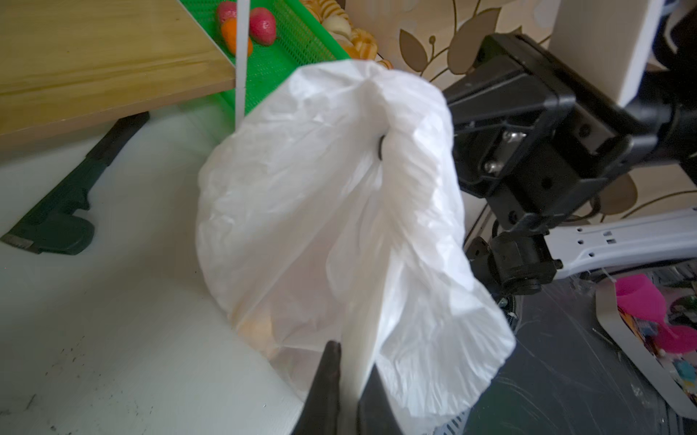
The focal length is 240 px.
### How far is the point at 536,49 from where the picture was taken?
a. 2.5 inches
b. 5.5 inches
b

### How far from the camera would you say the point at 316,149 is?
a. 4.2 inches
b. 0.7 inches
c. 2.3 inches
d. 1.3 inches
a

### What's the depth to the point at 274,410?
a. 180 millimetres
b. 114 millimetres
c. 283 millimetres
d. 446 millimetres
c

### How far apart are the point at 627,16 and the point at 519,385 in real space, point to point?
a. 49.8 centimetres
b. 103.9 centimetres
a

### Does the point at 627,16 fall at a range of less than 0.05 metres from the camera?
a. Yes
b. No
b

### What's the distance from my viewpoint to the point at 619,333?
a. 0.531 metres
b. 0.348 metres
a

